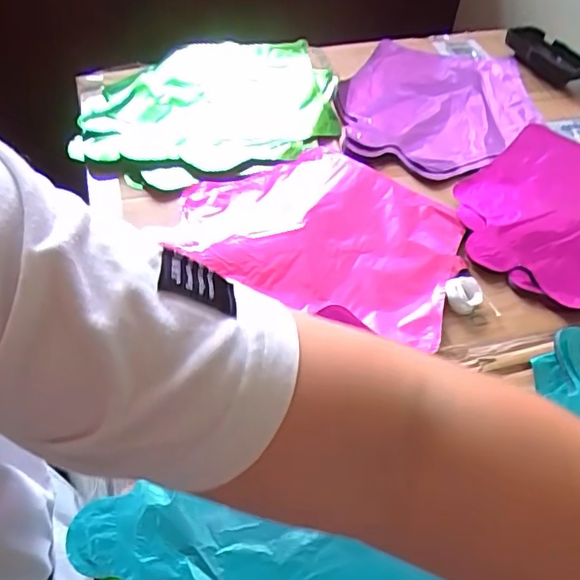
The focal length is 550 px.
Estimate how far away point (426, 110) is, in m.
0.594
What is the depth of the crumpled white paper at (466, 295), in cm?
43.4
